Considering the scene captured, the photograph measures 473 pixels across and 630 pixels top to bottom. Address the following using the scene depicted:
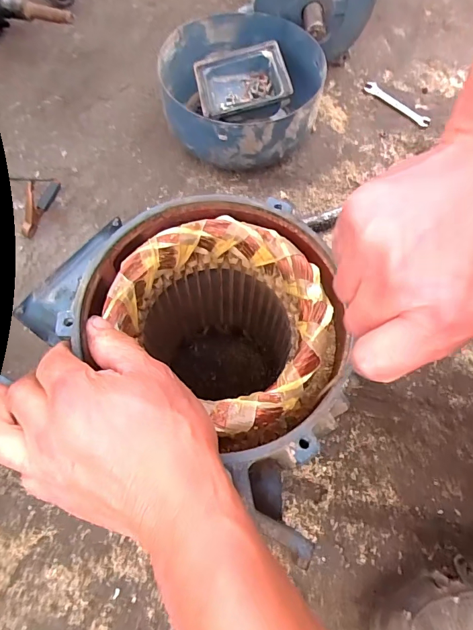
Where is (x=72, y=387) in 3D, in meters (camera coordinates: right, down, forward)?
(-0.082, 0.037, 0.209)

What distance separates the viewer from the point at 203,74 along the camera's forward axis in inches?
23.84

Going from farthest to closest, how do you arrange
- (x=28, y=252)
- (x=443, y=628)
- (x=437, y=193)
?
1. (x=28, y=252)
2. (x=443, y=628)
3. (x=437, y=193)

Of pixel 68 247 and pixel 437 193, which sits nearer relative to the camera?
pixel 437 193

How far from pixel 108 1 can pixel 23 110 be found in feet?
0.948

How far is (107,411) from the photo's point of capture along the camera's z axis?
200mm

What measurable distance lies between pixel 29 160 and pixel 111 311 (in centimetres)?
45.3

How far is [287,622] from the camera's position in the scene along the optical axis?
0.161 meters

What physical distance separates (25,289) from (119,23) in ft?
1.702

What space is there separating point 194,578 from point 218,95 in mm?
610

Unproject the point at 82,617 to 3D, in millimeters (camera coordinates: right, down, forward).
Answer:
(-141, 276, 381)

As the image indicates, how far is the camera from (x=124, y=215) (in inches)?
22.42

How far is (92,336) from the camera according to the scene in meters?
0.243

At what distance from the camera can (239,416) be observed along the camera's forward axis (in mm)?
251

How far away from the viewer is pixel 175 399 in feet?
0.712

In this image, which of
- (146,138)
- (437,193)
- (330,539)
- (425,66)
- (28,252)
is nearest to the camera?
(437,193)

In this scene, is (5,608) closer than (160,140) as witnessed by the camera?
Yes

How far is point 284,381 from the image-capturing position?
0.258 m

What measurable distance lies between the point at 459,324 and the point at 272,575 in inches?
5.09

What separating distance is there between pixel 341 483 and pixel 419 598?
11.3cm

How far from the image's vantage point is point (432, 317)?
0.561ft

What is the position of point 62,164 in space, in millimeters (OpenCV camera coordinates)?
(-251, -216, 599)

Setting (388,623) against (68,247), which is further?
(68,247)
